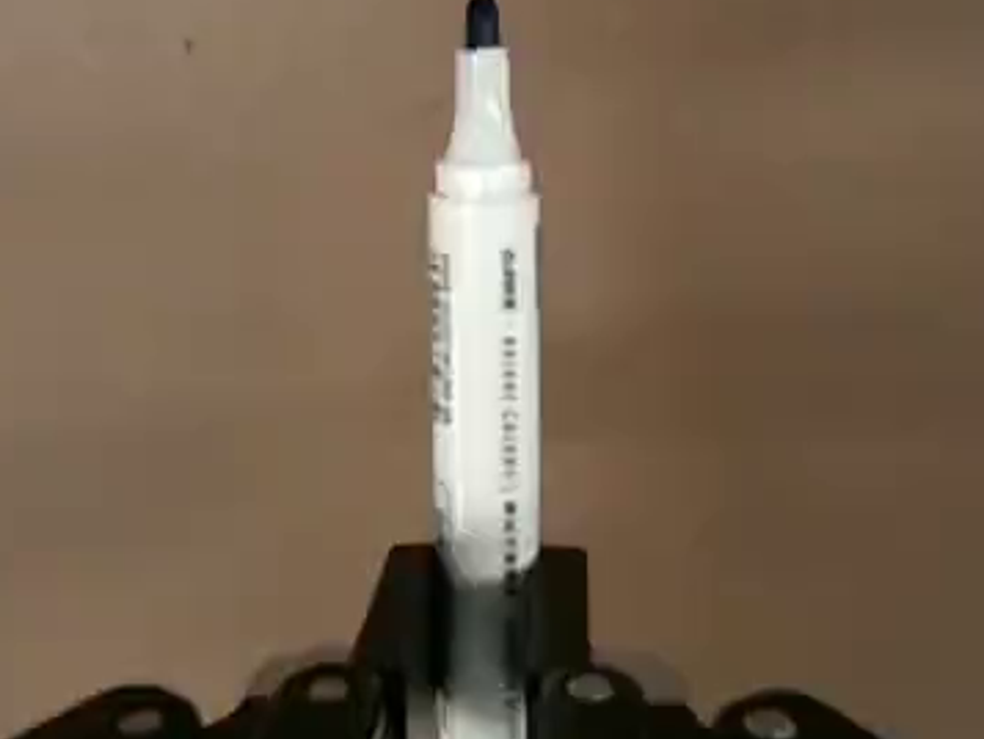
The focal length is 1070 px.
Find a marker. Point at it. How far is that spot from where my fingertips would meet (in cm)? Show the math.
Where the fingertips would meet: at (491, 605), depth ≈ 15.6 cm
Marker: at (483, 202), depth ≈ 13.5 cm
Ahead = object depth − fingertip depth = 13.5 − 15.6 = -2.1 cm
Right of the fingertips ≈ 0.0 cm
Down from the fingertips ≈ -5.8 cm
Straight-line distance = √(ahead² + right² + down²) = √((-2.1)² + 0.0² + (-5.8)²) = 6.2 cm
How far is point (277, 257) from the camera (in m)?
0.248
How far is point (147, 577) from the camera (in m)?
0.267
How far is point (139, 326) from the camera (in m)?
0.252
